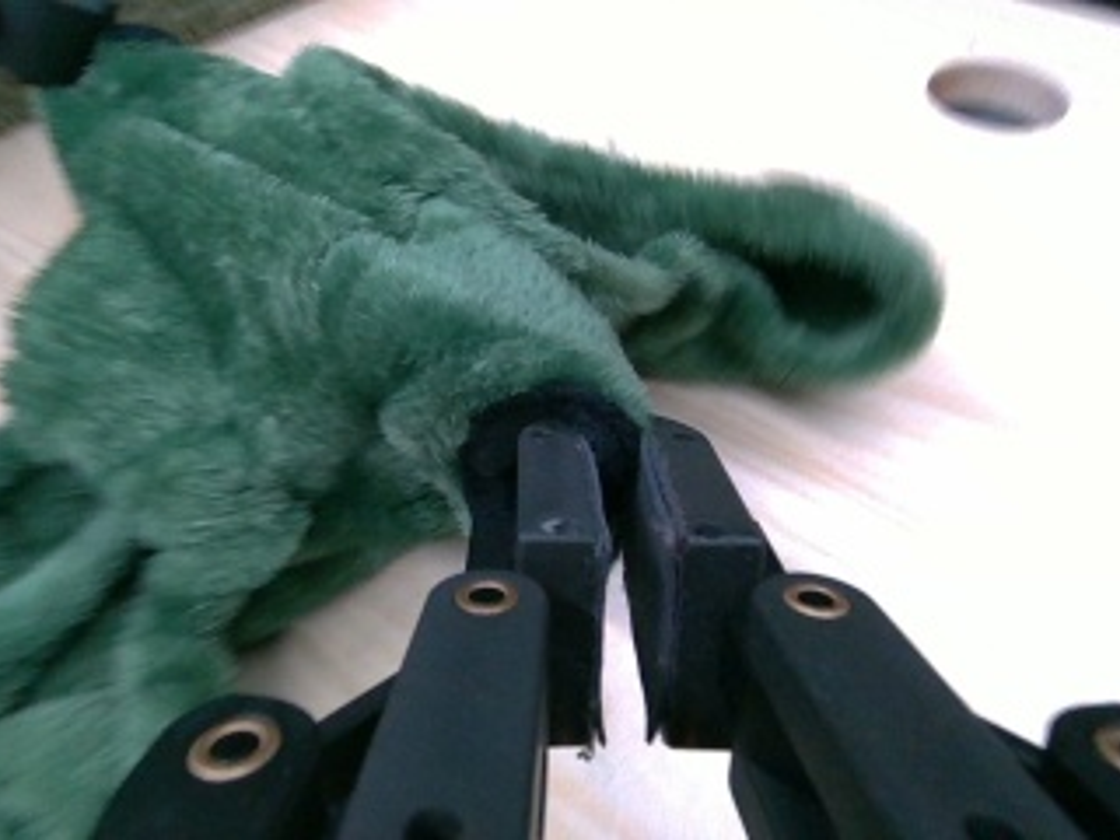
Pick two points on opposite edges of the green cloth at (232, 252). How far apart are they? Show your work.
Physical span ≈ 13.2 cm
Edge pixels: (113, 47), (403, 546)
Apparent span = √((403 - 113)² + (546 - 47)²) = 577 px
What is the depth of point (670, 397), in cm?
20.7
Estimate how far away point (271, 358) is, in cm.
12.0
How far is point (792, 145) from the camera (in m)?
0.271
